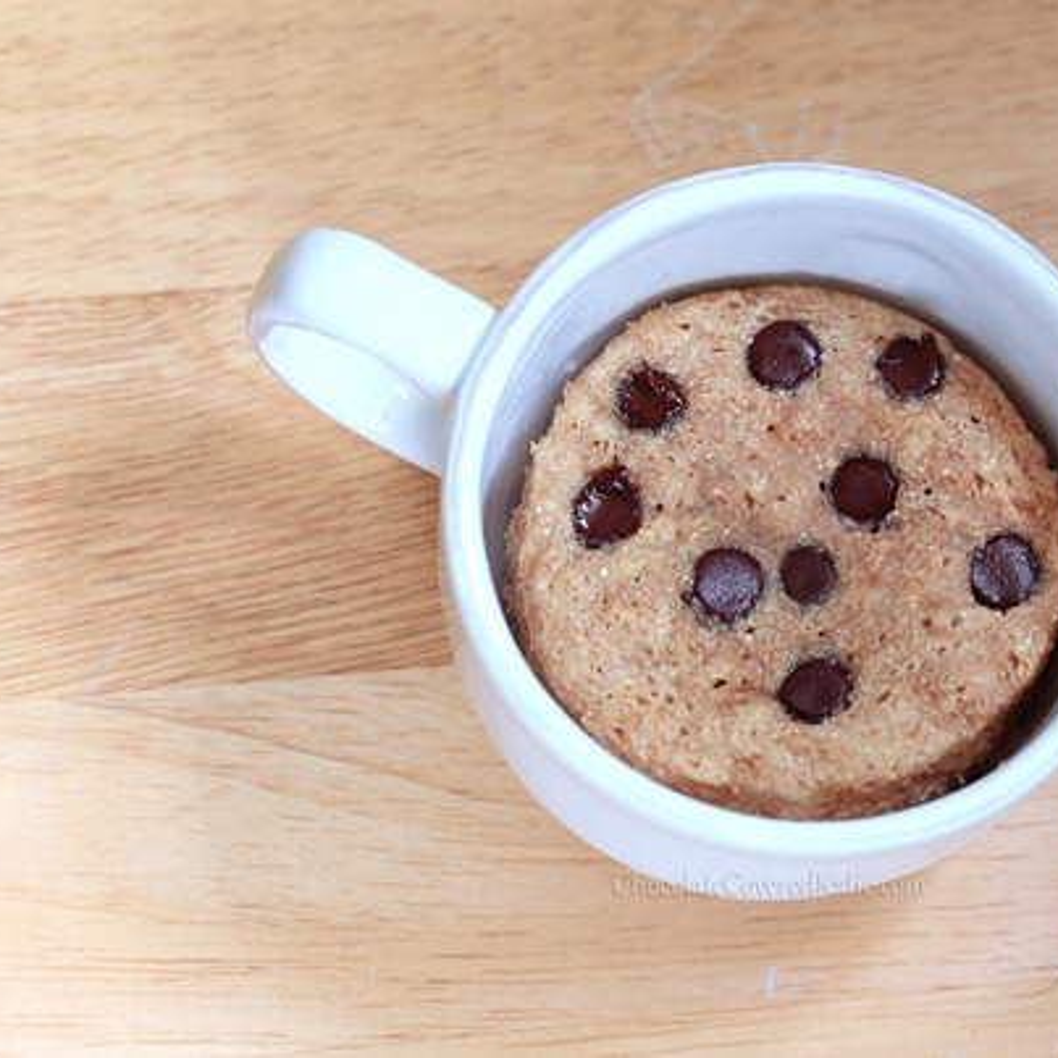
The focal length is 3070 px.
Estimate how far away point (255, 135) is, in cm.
48.4
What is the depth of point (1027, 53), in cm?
48.6
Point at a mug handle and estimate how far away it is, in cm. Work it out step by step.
Position in the image: (368, 339)
Edges: (274, 258), (447, 408)
Apparent span = sqrt((447 - 274)**2 + (408 - 258)**2) = 229 px
Physical span ~ 3.0 cm
Distance = focal length * physical span / apparent span = 3070 * 3.0 / 229 = 40.2 cm
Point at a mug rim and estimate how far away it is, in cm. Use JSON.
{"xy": [731, 820], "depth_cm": 38.8}
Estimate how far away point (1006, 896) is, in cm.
44.8
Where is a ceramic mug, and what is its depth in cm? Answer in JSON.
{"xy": [571, 308], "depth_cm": 42.1}
